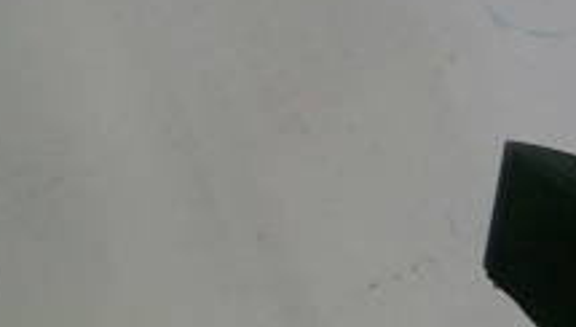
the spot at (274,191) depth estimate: 0.28 metres
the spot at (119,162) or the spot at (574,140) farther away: The spot at (574,140)
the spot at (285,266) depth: 0.28 metres
